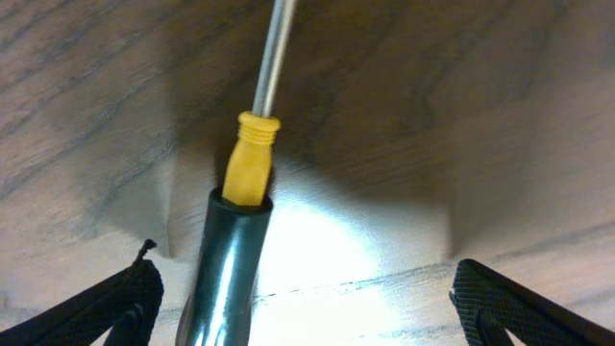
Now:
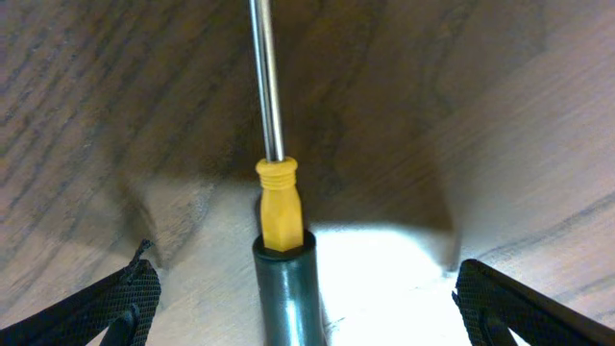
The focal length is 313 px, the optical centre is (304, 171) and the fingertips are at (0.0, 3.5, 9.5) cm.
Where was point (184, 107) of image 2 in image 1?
[185, 35]
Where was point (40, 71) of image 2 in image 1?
out of view
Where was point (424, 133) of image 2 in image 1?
[403, 138]
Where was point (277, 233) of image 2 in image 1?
[239, 186]
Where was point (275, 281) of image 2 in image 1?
[223, 232]
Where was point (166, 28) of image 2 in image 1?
out of view
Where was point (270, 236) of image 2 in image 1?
[231, 187]
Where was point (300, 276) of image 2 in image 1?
[249, 234]
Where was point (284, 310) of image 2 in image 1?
[222, 264]
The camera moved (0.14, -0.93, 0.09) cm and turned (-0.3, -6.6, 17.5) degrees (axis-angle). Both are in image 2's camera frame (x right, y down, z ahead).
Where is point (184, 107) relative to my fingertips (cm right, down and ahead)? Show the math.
Match in image 1: (185, 35)
Lens distortion: small
Corrected for the turn = (185, 35) rotated by (0.3, 6.6, -17.5) degrees = (190, 74)
Shift in y = 74 - 107 = -33 px
Pixels from centre = 74 - 171 = -97 px
Depth = (focal length × move down - pixels from centre × move ahead) / shift = (313 × (-0.93) - (-97) × 0.09) / (-33) = (-291.09 - (-8.73)) / (-33) = -282.36 / (-33) = 8.6 cm
Right of the camera = (x - centre x) × depth / focal length = (184 - 304) × 8.6 / 313 = -3.3 cm
Down from the camera = (y - centre y) × depth / focal length = (107 - 171) × 8.6 / 313 = -1.8 cm
From the fingertips = (right, down, depth) - fingertips = (-3.3, -1.8, 8.6) - (0.0, 3.5, 9.5) = (-3.3, -5.3, -0.9) cm
Would the fingertips close on that exact spot? no
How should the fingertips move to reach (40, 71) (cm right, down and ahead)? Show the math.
Match in image 1: out of view, so can't triangulate
Estimated depth ≈ 8.2 cm
Right of the camera = (x - centre x) × depth / focal length = (40 - 304) × 8.2 / 313 = -6.9 cm
Down from the camera = (y - centre y) × depth / focal length = (71 - 171) × 8.2 / 313 = -2.6 cm
From the fingertips = (right, down, depth) - fingertips = (-6.9, -2.6, 8.2) - (0.0, 3.5, 9.5) = (-6.9, -6.1, -1.3) cm
Would the fingertips close on that exact spot? no
